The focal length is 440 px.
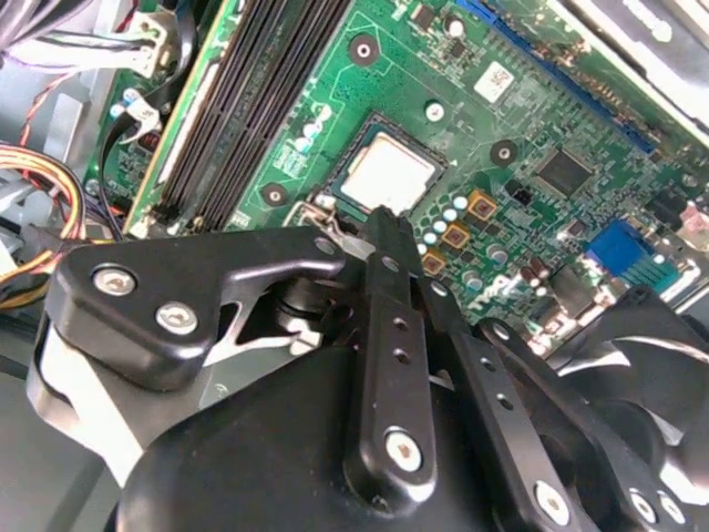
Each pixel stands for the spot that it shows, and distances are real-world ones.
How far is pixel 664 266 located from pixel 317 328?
0.553ft

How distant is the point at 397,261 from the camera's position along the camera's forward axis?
0.415ft

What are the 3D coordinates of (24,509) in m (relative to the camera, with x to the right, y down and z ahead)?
(-0.150, 0.112, 0.199)

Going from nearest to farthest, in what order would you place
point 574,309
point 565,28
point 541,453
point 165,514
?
1. point 165,514
2. point 541,453
3. point 565,28
4. point 574,309

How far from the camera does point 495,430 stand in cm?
7.6

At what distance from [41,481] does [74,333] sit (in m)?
0.201

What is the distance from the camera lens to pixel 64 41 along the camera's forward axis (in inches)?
5.34

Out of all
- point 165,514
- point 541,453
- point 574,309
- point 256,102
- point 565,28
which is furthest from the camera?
point 574,309

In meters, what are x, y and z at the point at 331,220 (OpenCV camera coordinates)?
(-0.010, -0.021, 0.211)

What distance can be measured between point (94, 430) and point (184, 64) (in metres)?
0.123

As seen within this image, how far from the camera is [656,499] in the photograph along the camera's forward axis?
8.4 centimetres

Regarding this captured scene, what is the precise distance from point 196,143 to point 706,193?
23.3 cm

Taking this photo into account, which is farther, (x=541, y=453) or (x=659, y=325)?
(x=659, y=325)

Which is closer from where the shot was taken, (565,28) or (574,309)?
(565,28)

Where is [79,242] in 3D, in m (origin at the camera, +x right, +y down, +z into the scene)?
(-0.119, -0.009, 0.189)

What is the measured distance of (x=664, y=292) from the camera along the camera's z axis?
196 mm

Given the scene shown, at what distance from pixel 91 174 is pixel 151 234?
4.5 cm

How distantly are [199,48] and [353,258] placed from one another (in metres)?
0.094

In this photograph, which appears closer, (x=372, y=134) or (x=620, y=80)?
(x=620, y=80)

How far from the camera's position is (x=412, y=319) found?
0.098 meters

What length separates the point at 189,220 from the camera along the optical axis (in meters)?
0.210

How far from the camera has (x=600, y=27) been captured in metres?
0.106

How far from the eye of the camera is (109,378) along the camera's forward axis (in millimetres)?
68
